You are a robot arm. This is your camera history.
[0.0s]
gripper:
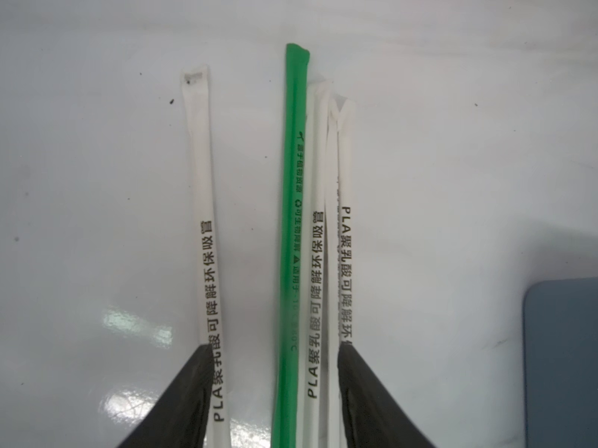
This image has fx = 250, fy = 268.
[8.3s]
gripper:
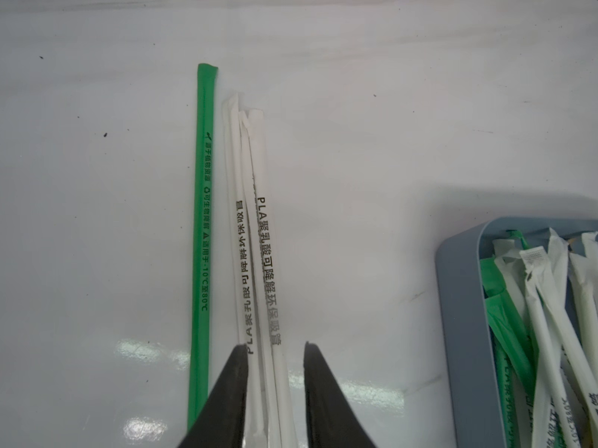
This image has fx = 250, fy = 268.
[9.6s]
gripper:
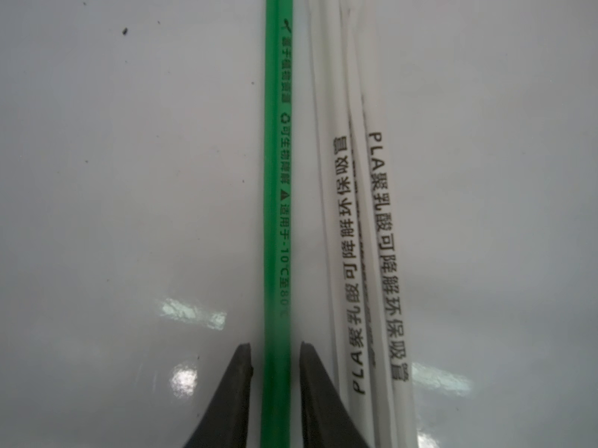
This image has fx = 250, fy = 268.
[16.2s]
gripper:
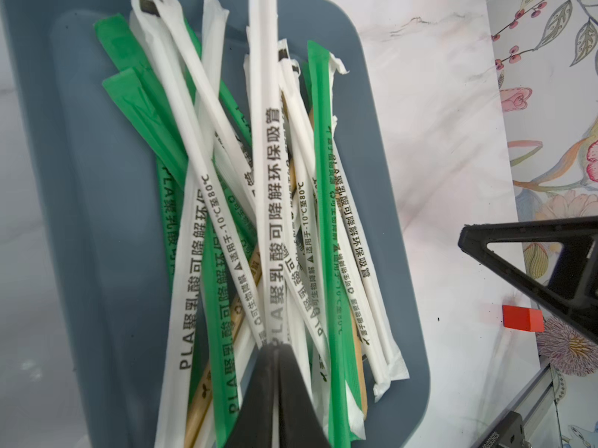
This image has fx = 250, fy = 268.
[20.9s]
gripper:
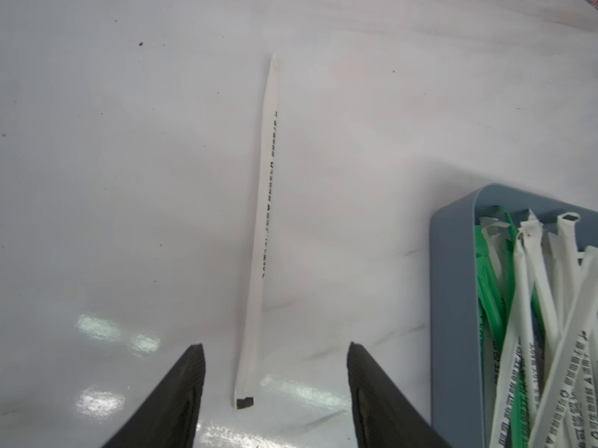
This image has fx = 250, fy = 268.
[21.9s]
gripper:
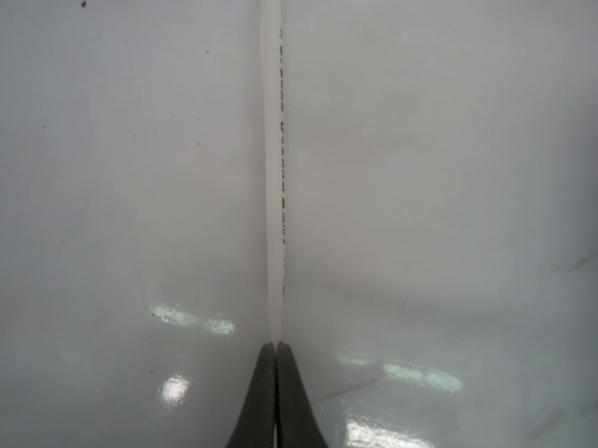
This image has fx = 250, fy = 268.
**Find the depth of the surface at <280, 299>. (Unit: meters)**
Roughly 0.100 meters.

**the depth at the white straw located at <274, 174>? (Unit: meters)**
Roughly 0.103 meters.

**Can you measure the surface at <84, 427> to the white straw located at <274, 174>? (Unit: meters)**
Roughly 0.114 meters.

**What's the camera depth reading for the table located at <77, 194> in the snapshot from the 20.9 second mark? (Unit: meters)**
Roughly 0.134 meters.

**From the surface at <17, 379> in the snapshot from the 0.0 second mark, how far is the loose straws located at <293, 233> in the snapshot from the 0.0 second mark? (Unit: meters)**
Roughly 0.139 meters.

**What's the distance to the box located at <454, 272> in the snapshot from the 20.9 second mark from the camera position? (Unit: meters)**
Roughly 0.185 meters.

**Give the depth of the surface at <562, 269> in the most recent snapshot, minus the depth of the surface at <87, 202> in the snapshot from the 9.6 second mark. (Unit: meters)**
0.023 meters.

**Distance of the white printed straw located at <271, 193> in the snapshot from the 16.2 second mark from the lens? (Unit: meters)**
Roughly 0.126 meters.

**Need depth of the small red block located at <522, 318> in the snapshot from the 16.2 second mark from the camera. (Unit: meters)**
Roughly 0.388 meters.

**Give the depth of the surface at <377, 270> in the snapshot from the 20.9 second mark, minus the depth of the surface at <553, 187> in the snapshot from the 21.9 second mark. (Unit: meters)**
0.074 meters.

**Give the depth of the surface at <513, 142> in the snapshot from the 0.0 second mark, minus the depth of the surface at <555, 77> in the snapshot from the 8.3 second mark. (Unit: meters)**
-0.076 meters.

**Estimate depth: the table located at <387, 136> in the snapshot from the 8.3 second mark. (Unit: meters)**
Roughly 0.213 meters.

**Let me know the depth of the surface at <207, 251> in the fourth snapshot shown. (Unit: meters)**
Roughly 0.114 meters.

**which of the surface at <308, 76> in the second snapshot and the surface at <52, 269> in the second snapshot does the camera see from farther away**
The surface at <308, 76> in the second snapshot.

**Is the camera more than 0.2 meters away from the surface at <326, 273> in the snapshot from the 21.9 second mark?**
No.

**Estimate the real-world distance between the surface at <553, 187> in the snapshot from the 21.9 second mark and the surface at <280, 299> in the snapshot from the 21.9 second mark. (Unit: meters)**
Roughly 0.127 meters.

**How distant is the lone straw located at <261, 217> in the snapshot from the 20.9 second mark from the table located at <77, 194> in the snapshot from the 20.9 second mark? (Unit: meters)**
Roughly 0.108 meters.

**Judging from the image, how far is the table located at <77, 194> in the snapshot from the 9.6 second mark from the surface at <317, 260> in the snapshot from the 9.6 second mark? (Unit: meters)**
Roughly 0.099 meters.

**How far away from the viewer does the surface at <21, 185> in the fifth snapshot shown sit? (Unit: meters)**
Roughly 0.126 meters.

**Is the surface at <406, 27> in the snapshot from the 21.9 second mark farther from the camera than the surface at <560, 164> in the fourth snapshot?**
No.

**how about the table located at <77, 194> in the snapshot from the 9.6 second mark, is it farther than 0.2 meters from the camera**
No.

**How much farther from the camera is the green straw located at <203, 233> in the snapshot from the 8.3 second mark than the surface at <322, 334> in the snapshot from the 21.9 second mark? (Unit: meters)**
0.062 meters.

